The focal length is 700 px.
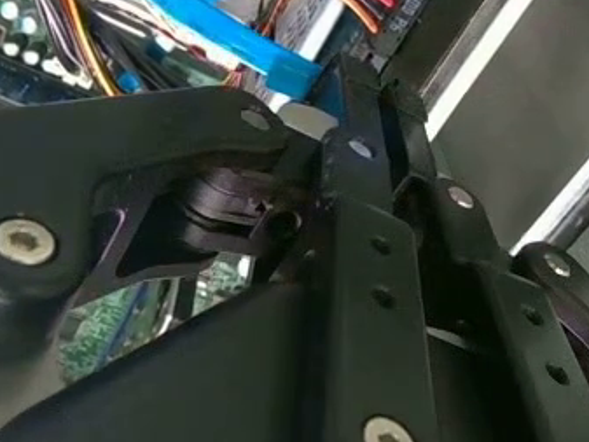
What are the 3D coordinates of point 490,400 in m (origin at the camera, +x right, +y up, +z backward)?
(0.024, -0.022, -0.085)

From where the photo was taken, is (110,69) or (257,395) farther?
(110,69)

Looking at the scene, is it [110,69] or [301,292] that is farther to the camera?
[110,69]

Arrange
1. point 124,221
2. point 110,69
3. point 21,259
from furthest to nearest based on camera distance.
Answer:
point 110,69, point 124,221, point 21,259

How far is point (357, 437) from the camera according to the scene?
0.064m

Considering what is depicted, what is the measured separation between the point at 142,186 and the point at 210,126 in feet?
0.052

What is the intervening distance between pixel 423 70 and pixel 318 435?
133 mm

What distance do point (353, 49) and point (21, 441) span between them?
0.465 ft

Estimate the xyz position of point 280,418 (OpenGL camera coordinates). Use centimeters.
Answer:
(-0.1, -1.9, -7.1)

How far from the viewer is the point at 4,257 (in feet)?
0.225

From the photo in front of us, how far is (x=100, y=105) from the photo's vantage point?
9.5cm

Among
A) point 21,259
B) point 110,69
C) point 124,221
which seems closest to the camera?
point 21,259

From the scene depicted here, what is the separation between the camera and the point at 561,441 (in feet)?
0.243

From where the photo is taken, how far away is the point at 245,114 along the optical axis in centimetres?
11.1

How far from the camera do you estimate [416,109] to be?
14.7 centimetres

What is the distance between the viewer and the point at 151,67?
0.888 feet

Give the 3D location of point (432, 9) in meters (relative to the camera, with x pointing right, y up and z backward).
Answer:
(0.035, 0.053, -0.169)

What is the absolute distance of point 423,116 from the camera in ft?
0.479

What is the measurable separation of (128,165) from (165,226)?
20 mm

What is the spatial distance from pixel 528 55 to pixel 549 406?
223 mm

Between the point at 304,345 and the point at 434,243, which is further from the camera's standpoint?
the point at 434,243

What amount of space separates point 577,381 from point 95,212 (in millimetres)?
62

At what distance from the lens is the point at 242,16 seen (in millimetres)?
323
